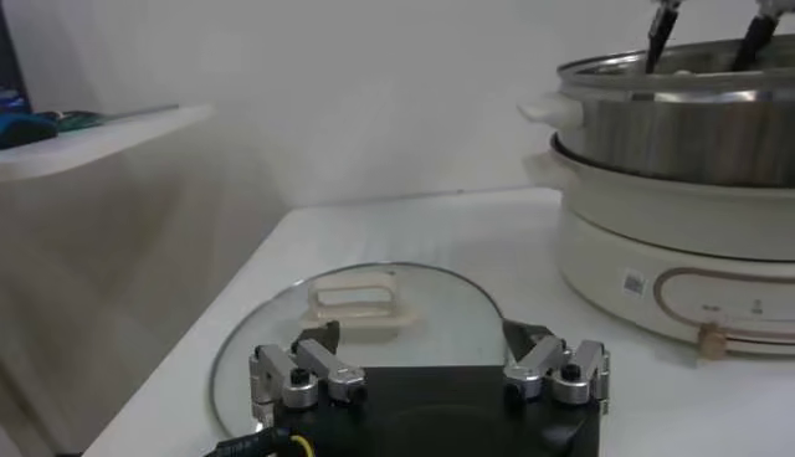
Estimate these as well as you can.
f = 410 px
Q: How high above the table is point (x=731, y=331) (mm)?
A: Its height is 32 millimetres.
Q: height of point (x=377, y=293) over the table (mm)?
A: It's 50 millimetres up.
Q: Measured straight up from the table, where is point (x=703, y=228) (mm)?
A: Its height is 112 millimetres.
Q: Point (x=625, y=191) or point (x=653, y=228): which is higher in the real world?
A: It's point (x=625, y=191).
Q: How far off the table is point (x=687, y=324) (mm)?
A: It's 29 millimetres up.
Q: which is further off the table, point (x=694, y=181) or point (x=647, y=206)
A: Point (x=694, y=181) is higher.
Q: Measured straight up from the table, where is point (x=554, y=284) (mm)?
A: Its height is 0 millimetres.
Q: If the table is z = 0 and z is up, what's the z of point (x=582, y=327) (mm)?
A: It's 0 millimetres up.
